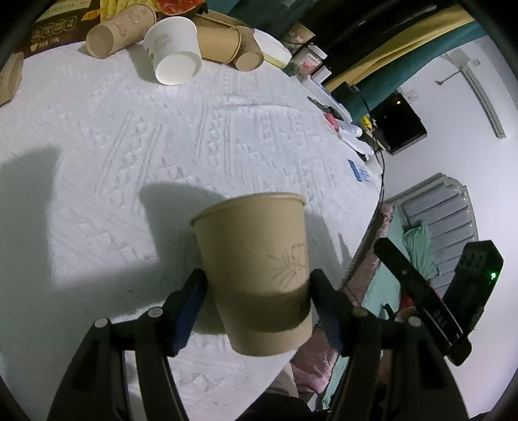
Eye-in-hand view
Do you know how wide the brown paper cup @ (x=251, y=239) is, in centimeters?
5.7 centimetres.
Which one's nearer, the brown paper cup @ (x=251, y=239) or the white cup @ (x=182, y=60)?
The brown paper cup.
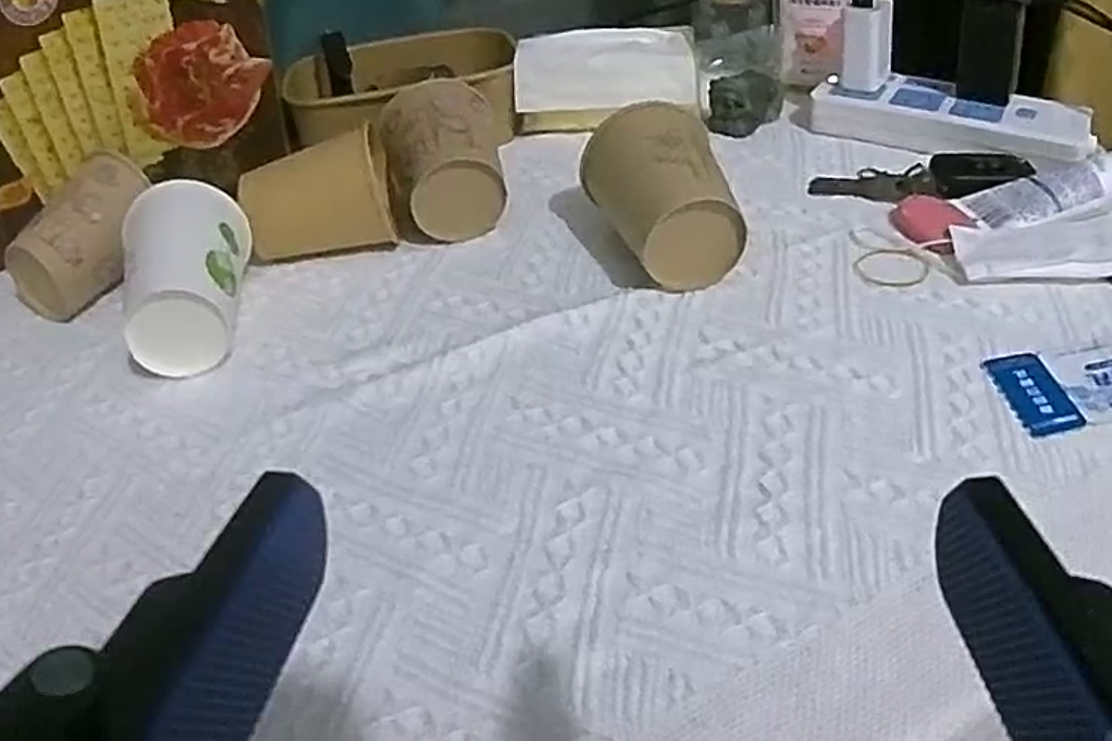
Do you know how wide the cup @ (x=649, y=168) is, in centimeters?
5.9 centimetres.
